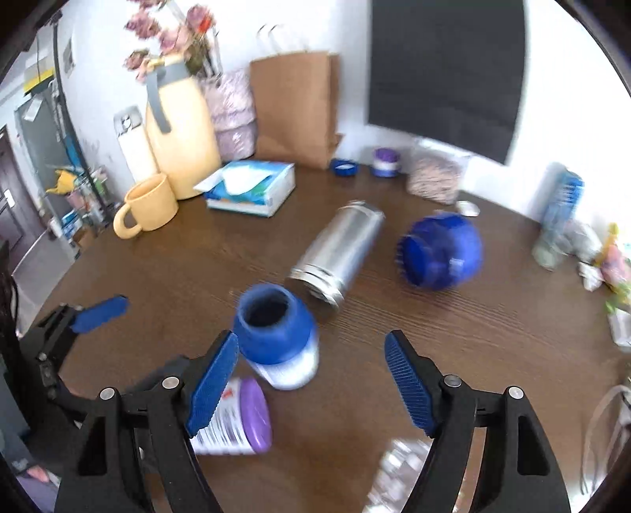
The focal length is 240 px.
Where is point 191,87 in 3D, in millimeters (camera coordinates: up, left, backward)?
(336, 227, -318)

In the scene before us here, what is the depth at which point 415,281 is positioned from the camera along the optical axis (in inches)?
10.41

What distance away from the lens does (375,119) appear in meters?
0.339

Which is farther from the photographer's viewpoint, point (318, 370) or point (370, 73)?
point (370, 73)

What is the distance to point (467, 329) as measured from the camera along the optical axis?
238 millimetres

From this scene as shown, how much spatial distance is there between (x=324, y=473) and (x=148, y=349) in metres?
0.237

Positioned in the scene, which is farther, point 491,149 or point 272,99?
point 272,99

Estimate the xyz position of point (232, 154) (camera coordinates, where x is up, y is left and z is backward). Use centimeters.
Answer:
(28.8, 20.7, -55.0)

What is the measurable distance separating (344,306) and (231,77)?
52.6 centimetres

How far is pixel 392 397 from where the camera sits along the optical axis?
0.198 meters

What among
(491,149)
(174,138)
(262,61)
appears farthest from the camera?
(262,61)

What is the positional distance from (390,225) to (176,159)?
0.410 meters

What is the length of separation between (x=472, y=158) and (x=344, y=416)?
20.40 inches

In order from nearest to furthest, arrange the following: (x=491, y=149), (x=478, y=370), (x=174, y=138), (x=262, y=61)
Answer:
(x=478, y=370)
(x=491, y=149)
(x=174, y=138)
(x=262, y=61)

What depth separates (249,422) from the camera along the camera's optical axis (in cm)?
13.9

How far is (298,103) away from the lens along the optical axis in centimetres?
41.8

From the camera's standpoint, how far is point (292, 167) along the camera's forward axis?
40.6cm

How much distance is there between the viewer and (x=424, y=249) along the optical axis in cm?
23.4

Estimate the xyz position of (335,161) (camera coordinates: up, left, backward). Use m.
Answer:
(0.223, -0.047, -0.481)

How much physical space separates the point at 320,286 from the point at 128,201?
0.380m

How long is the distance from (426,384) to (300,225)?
1.054 ft

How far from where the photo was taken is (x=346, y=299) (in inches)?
10.91

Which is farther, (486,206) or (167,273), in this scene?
(486,206)
